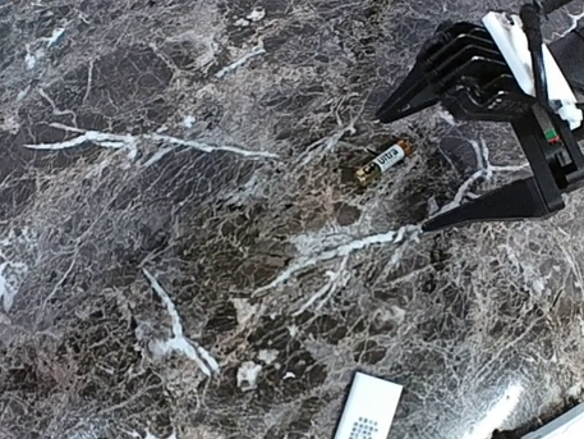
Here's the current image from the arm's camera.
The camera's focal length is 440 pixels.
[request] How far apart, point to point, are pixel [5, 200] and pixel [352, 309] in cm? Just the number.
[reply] 22.9
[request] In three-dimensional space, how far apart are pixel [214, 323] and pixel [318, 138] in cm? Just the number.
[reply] 13.4
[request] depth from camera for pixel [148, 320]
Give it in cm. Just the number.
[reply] 23.1
